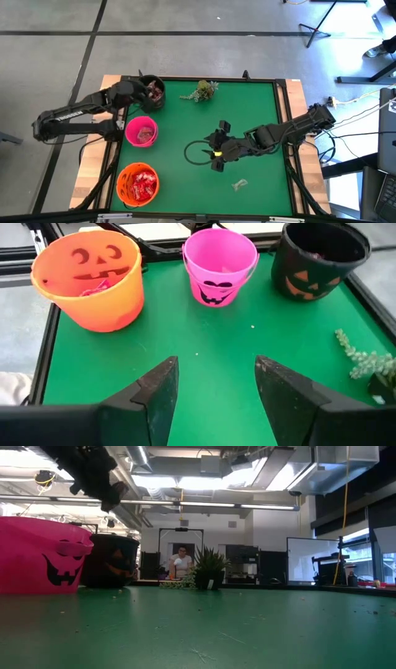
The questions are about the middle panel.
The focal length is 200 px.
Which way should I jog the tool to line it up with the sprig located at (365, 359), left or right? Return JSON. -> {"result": "right"}
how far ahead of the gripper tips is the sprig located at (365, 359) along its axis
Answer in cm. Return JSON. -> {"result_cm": 25.7}
